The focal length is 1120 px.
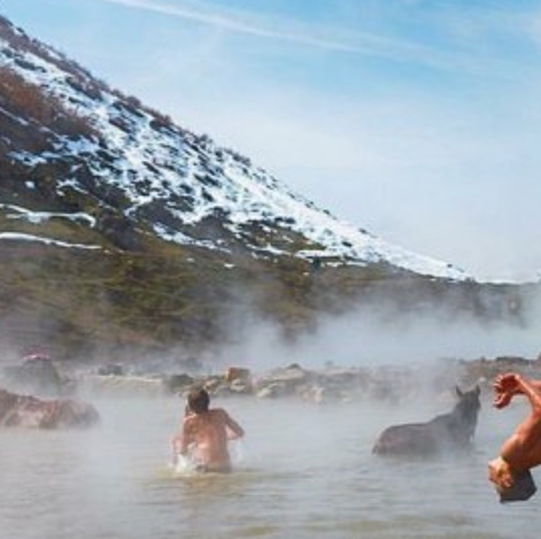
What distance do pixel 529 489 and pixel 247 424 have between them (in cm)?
2123

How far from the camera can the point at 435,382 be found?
1286 inches

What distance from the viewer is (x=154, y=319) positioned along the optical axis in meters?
57.2

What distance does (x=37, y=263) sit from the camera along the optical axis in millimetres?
64776

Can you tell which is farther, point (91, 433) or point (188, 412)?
point (91, 433)

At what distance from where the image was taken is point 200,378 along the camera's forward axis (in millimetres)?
38850

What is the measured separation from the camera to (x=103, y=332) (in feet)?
171

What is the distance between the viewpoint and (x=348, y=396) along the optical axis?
105ft

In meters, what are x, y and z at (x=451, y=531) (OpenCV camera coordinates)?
(2.20, 3.20, 13.51)

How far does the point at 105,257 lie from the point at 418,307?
20.4 meters

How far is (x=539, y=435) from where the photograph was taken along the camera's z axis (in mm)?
6395

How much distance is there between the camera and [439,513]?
1466cm

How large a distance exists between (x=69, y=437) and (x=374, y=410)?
8715 millimetres

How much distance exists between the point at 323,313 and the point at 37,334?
2532 cm

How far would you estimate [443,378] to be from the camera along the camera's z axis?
33.1 metres

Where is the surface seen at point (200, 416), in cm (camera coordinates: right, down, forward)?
(-114, 244, 1853)

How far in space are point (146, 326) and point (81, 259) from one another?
586 inches

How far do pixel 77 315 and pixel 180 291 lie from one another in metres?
12.4

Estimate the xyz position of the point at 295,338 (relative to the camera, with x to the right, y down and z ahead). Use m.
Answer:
(1.34, 3.60, 58.48)
